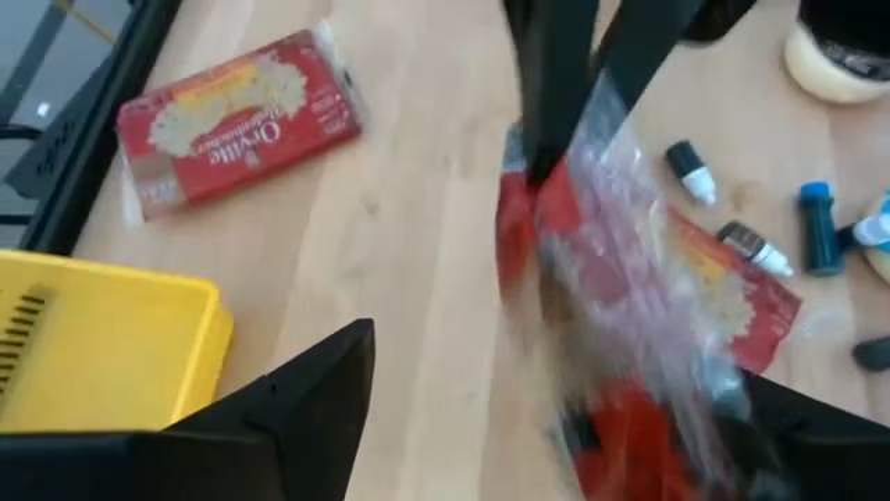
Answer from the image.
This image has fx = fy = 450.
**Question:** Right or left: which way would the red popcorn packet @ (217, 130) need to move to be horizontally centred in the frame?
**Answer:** Right

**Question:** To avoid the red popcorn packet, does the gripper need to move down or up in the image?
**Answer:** Down

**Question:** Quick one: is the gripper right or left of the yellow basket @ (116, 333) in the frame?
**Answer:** Right

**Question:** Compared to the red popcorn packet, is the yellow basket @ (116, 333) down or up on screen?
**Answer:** Down

